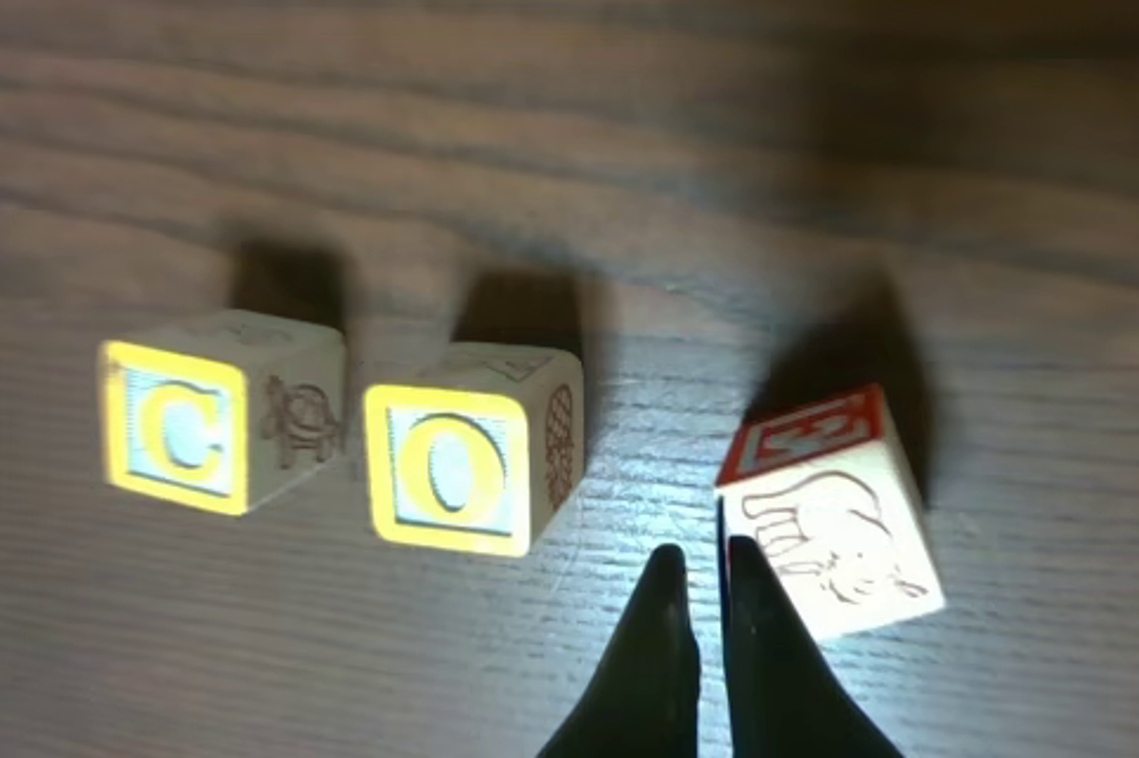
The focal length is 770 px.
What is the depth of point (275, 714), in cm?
19.2
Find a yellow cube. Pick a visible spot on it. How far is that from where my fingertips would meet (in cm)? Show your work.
Where the fingertips would meet: pixel (685, 610), depth ≈ 9.5 cm
Yellow cube: pixel (471, 428), depth ≈ 12.9 cm
Forward = object depth - fingertip depth = 12.9 - 9.5 = 3.4 cm
Right of the fingertips ≈ -3.6 cm
Down from the fingertips ≈ -1.8 cm
Straight-line distance = sqrt(forward^2 + right^2 + down^2) = sqrt(3.4^2 + (-3.6)^2 + (-1.8)^2) = 5.3 cm
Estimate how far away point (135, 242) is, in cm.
17.0
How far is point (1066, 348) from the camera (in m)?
0.14
